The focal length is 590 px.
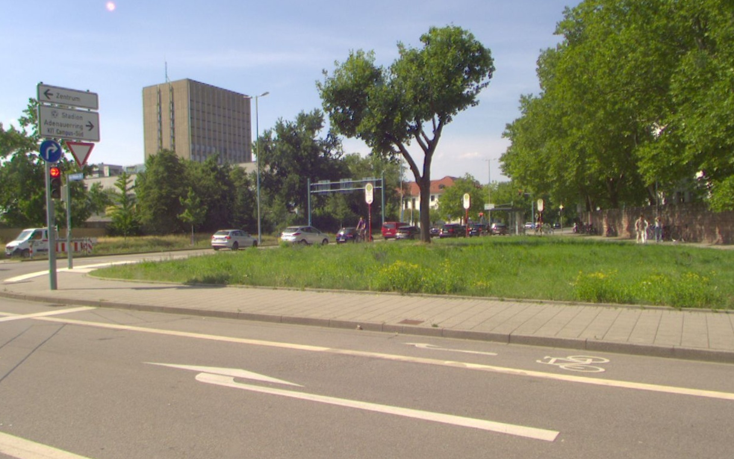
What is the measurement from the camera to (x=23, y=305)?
42.0ft

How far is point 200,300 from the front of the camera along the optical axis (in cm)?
1257

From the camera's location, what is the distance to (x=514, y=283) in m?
13.1

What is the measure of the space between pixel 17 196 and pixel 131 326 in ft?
168

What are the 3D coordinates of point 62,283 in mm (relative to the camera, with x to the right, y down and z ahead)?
(-8812, 1499, 16441)

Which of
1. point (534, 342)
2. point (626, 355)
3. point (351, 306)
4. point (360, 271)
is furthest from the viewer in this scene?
point (360, 271)

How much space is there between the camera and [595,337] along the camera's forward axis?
8352 millimetres

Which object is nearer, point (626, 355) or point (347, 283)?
point (626, 355)

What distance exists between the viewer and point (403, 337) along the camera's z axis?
357 inches

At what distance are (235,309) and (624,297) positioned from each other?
277 inches

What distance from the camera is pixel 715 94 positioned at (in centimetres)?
2483

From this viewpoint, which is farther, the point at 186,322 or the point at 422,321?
the point at 186,322

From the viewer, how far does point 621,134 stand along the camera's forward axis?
41.0 m

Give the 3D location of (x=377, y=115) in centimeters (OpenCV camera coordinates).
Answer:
(45, -515, 2803)

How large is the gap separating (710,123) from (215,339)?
24.3 m

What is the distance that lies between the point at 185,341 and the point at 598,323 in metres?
6.20

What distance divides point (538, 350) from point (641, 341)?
1.30m

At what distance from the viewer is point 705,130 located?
25.8 metres

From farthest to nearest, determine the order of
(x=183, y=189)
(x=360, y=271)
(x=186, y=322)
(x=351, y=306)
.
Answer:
(x=183, y=189)
(x=360, y=271)
(x=351, y=306)
(x=186, y=322)

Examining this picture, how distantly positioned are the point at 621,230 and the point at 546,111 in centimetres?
1305

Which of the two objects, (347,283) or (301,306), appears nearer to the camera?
(301,306)

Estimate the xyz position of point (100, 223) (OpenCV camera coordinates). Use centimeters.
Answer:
(-3435, -73, 7383)

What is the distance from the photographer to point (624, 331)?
8745mm
